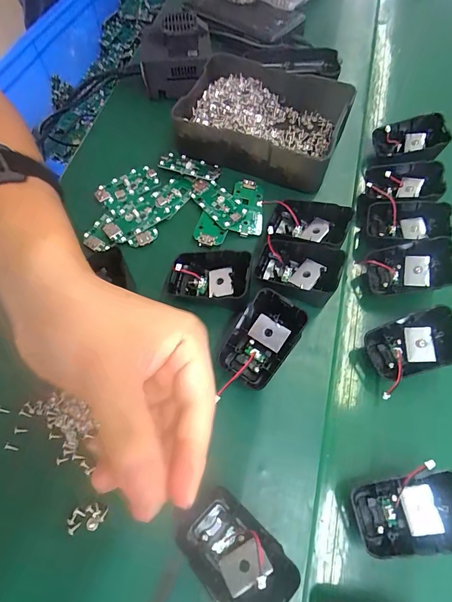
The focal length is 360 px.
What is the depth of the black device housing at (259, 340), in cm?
27.6
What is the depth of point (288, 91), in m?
0.363
